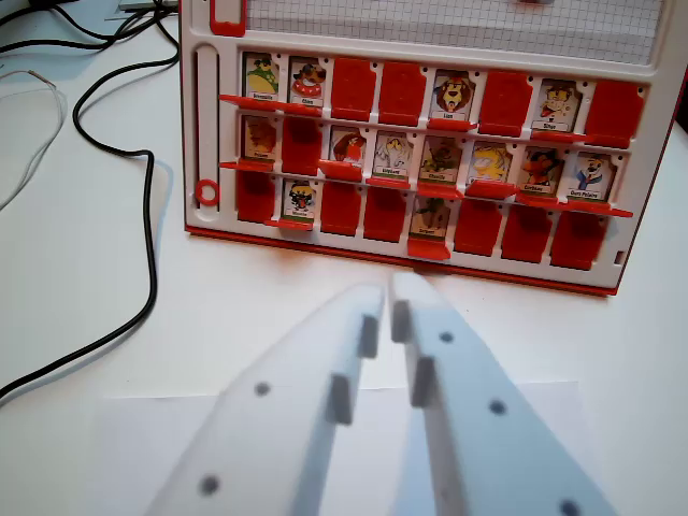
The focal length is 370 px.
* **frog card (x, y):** (260,77)
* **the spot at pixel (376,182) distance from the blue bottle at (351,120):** Not in the image
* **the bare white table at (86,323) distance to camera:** 256 mm
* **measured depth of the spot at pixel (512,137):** 231 mm
